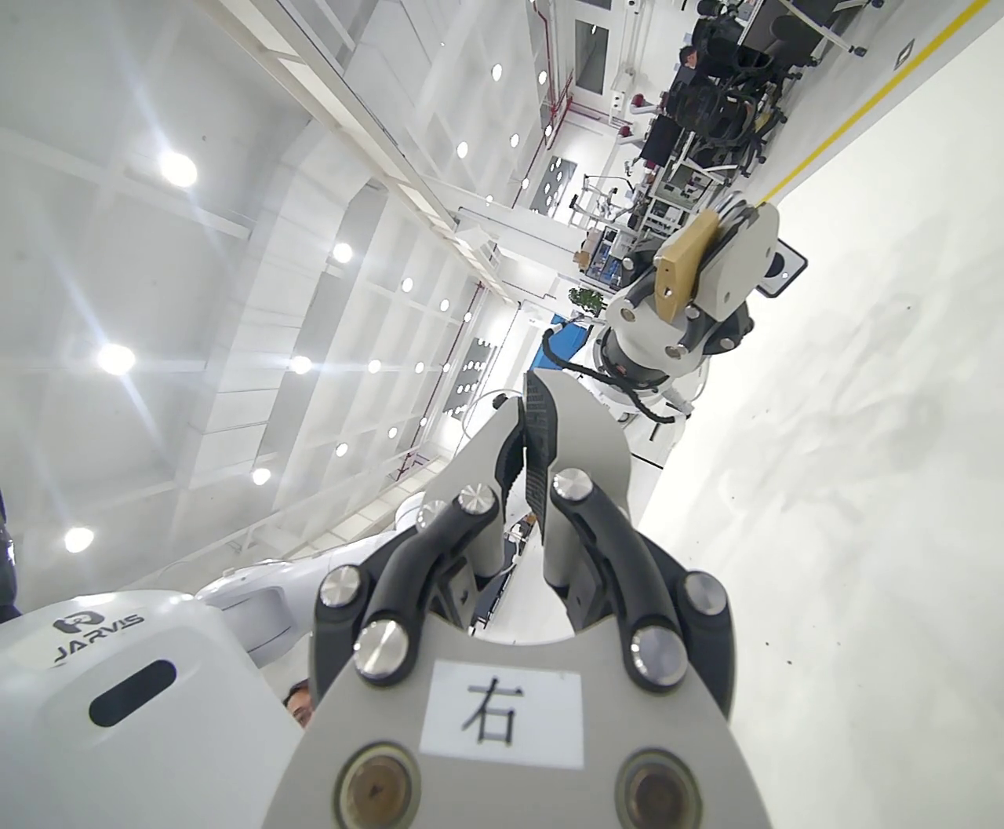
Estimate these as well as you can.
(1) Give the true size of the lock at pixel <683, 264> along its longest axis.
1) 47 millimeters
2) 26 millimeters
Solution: 1
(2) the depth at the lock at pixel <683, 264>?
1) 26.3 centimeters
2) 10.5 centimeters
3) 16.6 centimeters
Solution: 3
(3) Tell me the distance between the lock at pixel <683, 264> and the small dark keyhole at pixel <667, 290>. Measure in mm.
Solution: 16 millimeters.
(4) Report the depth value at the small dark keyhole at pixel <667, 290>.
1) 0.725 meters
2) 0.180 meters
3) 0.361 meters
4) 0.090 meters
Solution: 2
